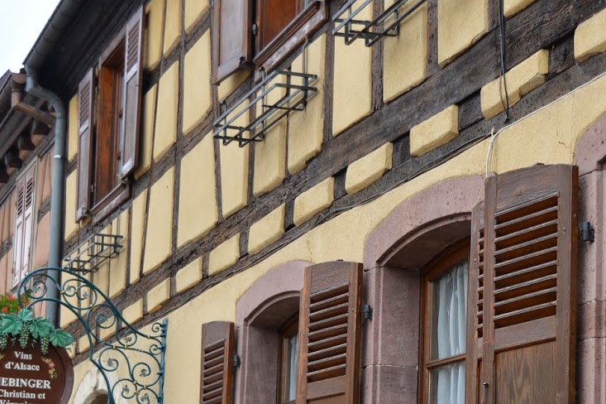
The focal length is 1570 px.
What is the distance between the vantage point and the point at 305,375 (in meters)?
7.71

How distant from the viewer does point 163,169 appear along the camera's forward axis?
36.0 ft

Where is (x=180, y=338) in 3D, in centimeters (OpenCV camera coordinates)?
(-79, 88, 1029)

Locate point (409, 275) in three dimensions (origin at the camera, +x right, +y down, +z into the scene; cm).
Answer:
(48, 33, 715)

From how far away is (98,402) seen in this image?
1203 centimetres

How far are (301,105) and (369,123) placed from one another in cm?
96

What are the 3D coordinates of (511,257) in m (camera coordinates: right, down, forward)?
(0.77, 0.20, 5.76)

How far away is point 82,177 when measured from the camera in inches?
518

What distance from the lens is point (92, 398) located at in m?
11.9

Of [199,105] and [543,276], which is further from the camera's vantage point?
[199,105]

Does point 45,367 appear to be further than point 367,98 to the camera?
Yes

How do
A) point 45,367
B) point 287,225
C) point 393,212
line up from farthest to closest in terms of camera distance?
1. point 45,367
2. point 287,225
3. point 393,212

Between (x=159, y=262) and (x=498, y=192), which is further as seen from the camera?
(x=159, y=262)

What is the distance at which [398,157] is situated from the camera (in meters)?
7.13

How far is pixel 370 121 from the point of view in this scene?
746cm

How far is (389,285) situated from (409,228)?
446mm

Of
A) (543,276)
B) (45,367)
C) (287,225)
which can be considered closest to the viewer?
(543,276)

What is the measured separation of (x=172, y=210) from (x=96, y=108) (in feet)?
8.44

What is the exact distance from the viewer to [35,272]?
407 inches

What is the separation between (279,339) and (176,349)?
1663 millimetres

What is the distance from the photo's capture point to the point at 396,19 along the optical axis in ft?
23.6

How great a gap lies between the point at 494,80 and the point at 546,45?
394mm

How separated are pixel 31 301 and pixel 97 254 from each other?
0.64m
